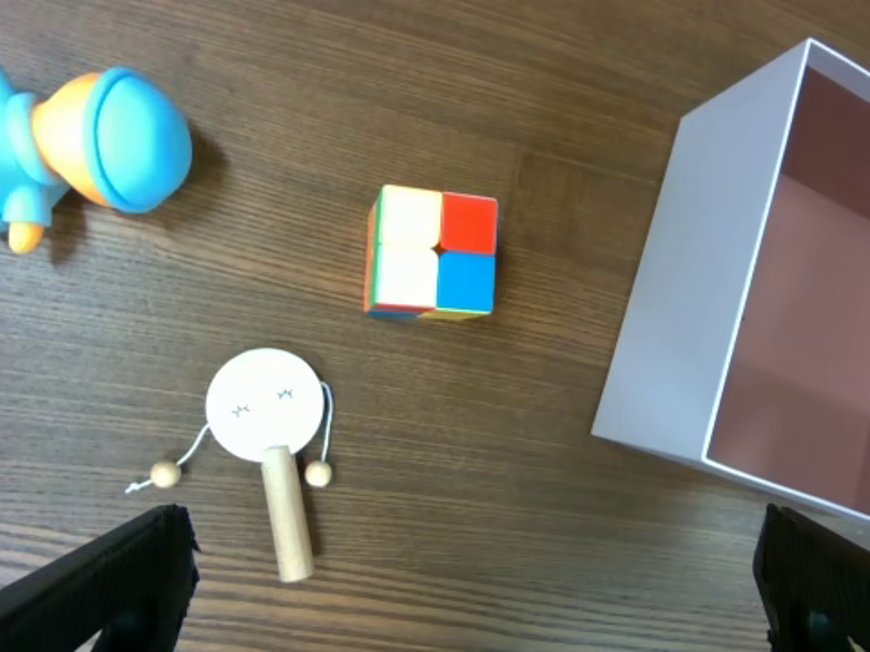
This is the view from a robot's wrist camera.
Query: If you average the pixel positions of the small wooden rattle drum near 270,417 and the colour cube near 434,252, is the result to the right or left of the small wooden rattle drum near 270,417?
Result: Right
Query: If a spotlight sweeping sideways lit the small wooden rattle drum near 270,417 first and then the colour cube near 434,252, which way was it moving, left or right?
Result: Right
